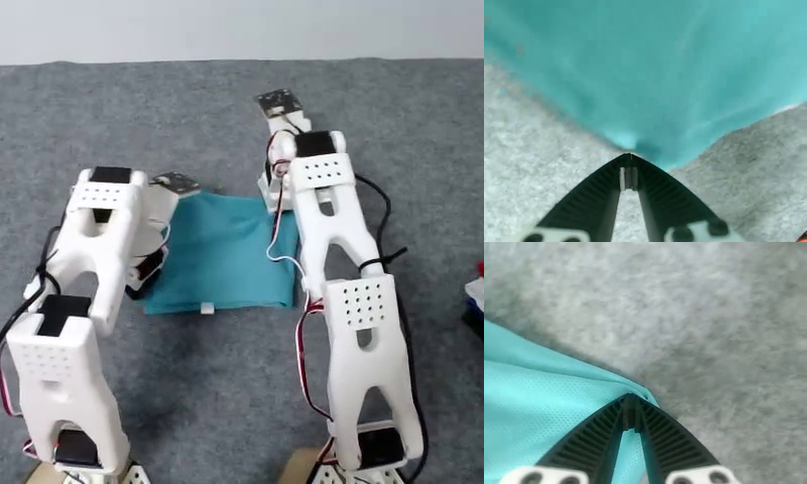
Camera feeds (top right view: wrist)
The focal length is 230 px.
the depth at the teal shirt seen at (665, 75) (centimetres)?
10.5 centimetres.

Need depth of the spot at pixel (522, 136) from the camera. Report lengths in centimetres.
11.2 centimetres.

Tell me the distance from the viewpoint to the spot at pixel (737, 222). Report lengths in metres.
0.194 metres.

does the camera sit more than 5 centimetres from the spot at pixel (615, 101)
Yep.

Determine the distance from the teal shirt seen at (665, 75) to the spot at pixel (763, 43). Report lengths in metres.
0.046 metres.

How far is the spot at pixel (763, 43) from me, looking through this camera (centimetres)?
10.3 centimetres.

